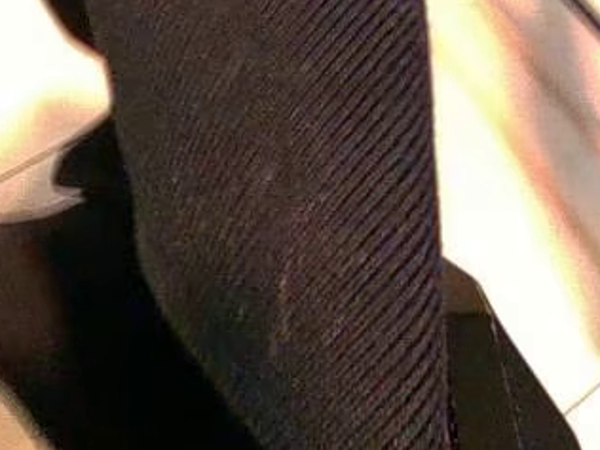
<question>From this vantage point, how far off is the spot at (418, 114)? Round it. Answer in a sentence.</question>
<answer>That's 7cm.</answer>
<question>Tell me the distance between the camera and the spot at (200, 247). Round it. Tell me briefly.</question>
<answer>Approximately 7cm.</answer>
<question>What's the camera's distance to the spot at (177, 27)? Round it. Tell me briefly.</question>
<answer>About 8cm from the camera.</answer>
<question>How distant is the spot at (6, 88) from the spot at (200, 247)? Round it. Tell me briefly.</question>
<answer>About 90cm.</answer>
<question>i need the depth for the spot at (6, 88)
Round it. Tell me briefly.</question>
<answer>90cm.</answer>
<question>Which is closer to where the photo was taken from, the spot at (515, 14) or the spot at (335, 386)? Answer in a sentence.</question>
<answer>It looks like the spot at (335, 386) is nearer.</answer>
